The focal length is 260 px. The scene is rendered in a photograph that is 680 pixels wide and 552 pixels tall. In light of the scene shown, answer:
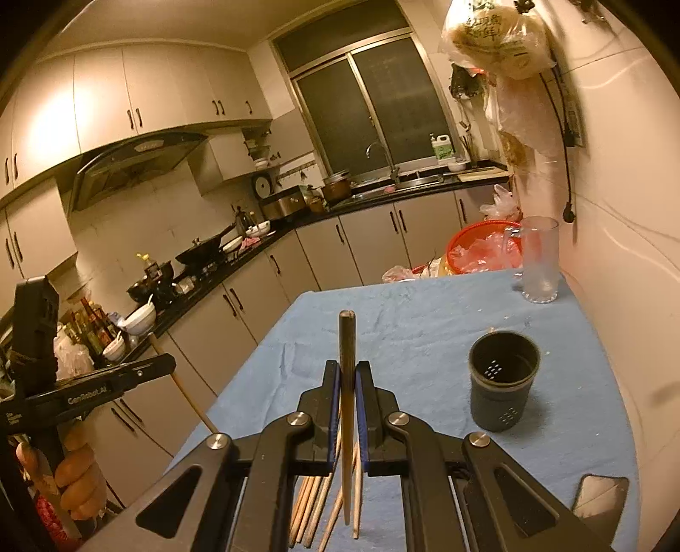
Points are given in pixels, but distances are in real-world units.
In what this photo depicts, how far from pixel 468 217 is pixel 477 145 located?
26.12 inches

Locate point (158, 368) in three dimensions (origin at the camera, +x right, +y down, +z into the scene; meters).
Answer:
(-0.158, 0.058, 0.176)

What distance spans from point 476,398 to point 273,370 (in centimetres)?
38.9

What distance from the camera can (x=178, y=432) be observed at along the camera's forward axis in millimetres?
874

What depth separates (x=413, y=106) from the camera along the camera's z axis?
1.54 metres

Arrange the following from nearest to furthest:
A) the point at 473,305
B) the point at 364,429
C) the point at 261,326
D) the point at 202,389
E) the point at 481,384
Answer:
the point at 364,429
the point at 481,384
the point at 473,305
the point at 202,389
the point at 261,326

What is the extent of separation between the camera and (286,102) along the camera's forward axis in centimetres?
171.8

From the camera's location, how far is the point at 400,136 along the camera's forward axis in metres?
1.72

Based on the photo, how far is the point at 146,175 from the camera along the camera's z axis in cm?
116.0

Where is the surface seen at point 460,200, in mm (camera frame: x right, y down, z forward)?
(648, -557, 1279)

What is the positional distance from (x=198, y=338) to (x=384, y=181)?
1666 mm

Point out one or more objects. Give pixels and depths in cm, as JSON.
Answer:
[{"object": "holder", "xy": [503, 384], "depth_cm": 20.9}]

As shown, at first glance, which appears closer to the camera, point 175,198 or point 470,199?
point 470,199

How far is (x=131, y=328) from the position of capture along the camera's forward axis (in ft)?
2.73

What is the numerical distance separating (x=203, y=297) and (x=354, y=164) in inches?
63.02

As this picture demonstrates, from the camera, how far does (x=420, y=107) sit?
1.53 metres

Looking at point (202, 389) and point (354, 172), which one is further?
point (354, 172)

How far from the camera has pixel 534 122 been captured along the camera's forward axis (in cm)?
39.4
